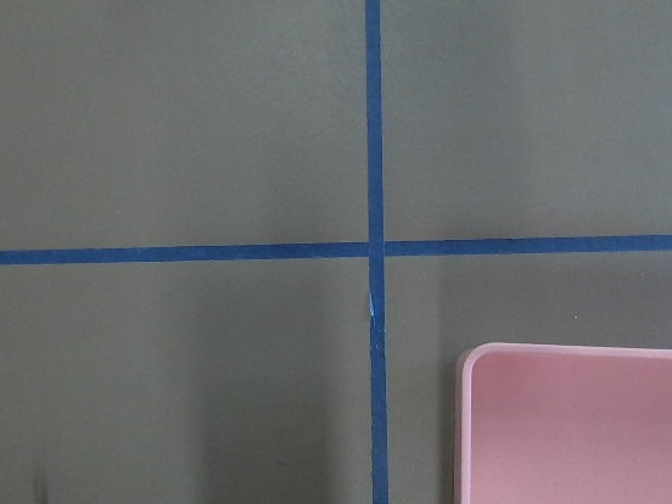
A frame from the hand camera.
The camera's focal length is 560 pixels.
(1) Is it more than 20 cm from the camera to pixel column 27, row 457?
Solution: Yep.
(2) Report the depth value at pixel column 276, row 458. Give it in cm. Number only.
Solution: 36.7
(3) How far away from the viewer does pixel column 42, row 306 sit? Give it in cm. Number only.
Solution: 39.1
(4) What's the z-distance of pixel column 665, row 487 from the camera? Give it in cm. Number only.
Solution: 33.8
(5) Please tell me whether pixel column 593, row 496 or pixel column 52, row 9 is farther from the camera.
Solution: pixel column 52, row 9
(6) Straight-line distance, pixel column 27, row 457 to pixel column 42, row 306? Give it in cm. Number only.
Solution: 10.2
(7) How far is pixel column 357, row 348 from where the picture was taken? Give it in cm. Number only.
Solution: 36.9
